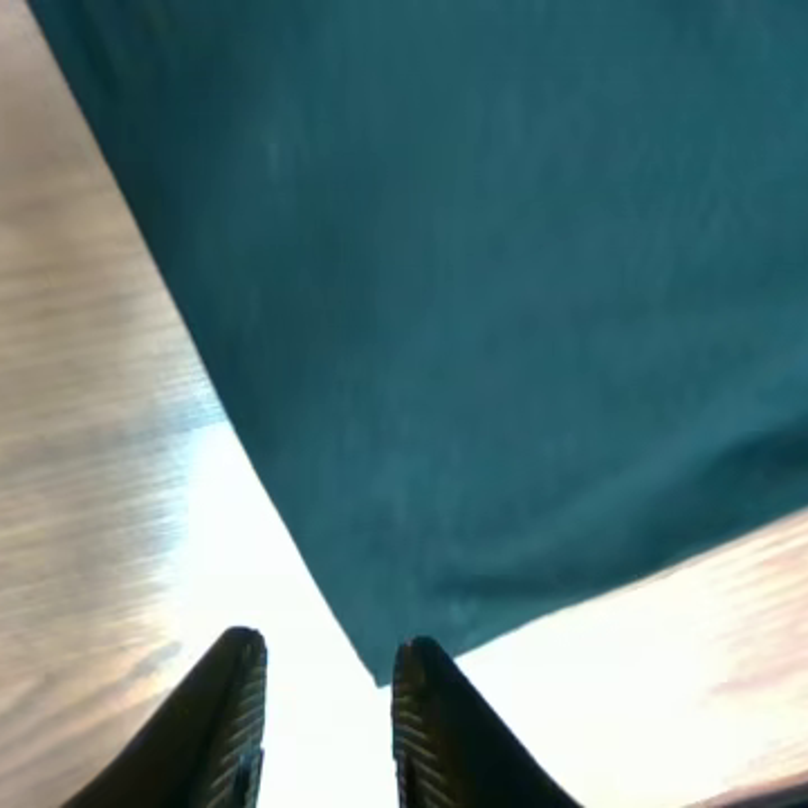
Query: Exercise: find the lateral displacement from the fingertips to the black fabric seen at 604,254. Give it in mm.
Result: 83 mm to the right.
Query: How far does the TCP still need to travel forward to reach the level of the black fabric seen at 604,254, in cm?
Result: 14.9 cm.
